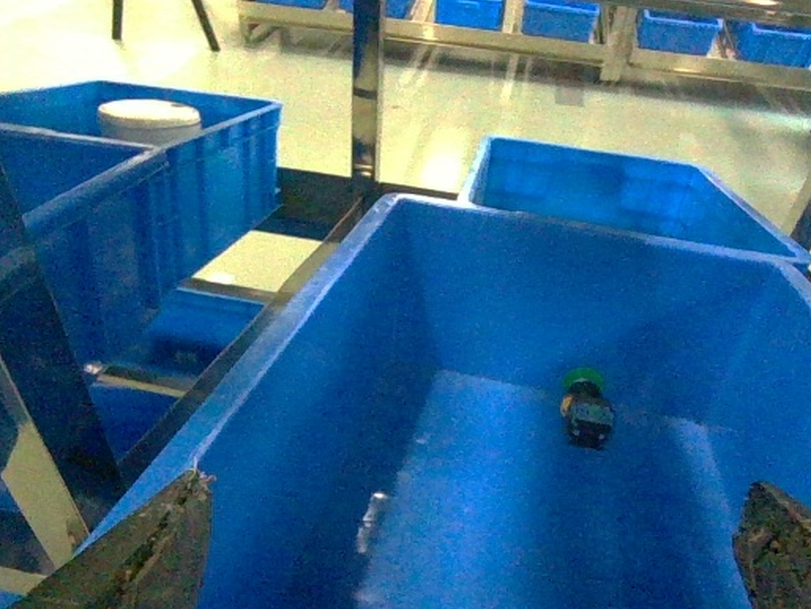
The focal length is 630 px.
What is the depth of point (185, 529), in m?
0.089
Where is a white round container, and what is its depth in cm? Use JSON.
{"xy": [149, 122], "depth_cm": 90.8}
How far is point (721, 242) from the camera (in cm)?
78.0
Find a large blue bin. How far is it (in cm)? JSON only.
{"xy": [535, 575], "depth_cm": 43.8}
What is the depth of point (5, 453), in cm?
31.4
